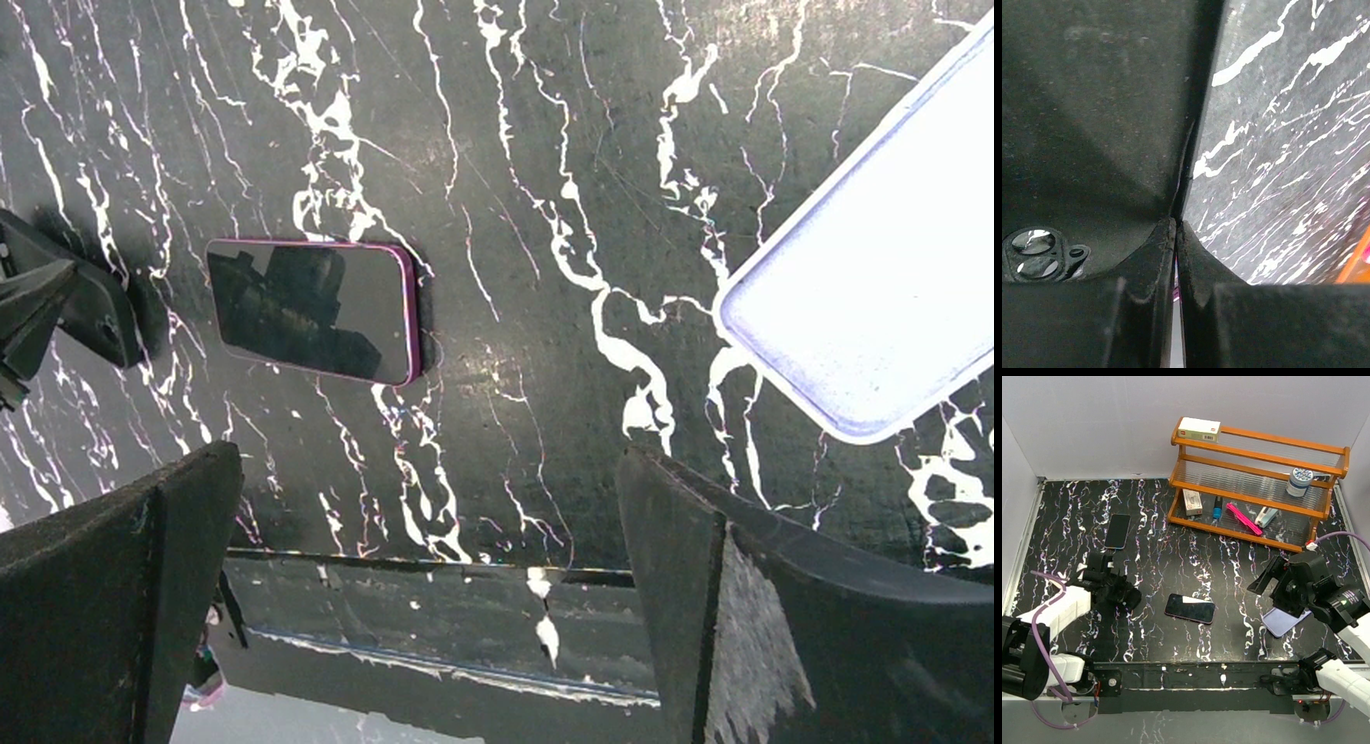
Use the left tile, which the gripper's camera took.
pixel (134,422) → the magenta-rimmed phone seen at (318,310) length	24 cm.
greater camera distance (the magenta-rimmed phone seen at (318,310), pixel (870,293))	The magenta-rimmed phone seen at (318,310).
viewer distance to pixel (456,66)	28 cm.
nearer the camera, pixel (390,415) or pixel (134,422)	Pixel (390,415).
